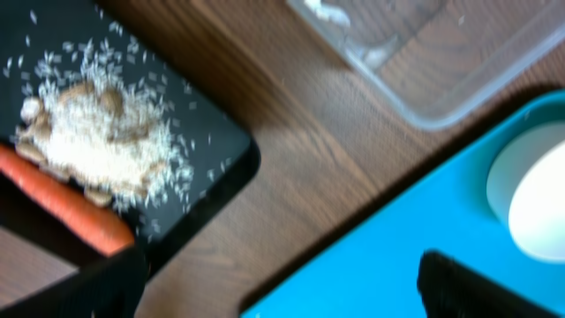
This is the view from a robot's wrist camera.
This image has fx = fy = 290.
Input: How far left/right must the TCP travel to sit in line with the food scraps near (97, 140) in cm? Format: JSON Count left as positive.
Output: {"left_cm": 13.9}
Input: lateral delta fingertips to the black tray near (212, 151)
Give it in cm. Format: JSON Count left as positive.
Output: {"left_cm": 6.0}
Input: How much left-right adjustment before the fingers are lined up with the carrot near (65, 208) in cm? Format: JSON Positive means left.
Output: {"left_cm": 18.0}
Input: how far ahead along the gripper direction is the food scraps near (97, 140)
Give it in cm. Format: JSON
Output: {"estimate_cm": 12.6}
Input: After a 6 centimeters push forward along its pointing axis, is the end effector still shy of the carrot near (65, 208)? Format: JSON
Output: {"estimate": true}
